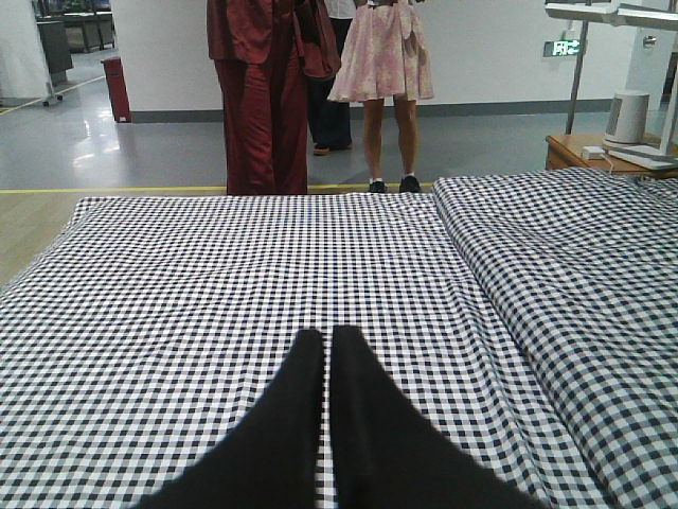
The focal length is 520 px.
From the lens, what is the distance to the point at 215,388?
0.779 m

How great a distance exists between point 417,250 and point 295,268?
28.4 centimetres

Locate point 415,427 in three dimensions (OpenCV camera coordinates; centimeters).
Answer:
(1.5, 3.4, 9.1)

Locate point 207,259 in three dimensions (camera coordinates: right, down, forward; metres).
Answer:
(-0.266, 0.060, 1.177)

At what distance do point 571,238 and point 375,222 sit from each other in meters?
0.459

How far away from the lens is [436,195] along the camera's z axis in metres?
1.427

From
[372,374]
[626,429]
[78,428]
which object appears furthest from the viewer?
[78,428]

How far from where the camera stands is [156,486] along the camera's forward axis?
627 millimetres

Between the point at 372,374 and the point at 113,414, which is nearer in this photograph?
the point at 372,374

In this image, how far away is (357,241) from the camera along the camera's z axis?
124.2 centimetres

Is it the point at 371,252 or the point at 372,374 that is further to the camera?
the point at 371,252

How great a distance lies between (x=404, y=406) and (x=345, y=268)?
1.019 m

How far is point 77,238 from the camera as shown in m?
1.303

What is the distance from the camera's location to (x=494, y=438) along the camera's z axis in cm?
68.3

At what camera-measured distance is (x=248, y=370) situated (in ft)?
2.676

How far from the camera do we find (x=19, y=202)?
9.841 feet

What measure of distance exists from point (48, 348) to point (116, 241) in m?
0.437

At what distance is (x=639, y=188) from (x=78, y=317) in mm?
1249

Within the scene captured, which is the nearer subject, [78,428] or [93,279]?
[78,428]

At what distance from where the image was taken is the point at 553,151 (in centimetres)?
202.5

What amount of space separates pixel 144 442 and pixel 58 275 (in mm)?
583

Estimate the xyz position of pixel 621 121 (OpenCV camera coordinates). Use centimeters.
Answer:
(103.5, -39.0, 185.7)

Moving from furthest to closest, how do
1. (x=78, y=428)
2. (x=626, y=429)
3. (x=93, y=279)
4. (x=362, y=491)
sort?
(x=93, y=279), (x=78, y=428), (x=626, y=429), (x=362, y=491)
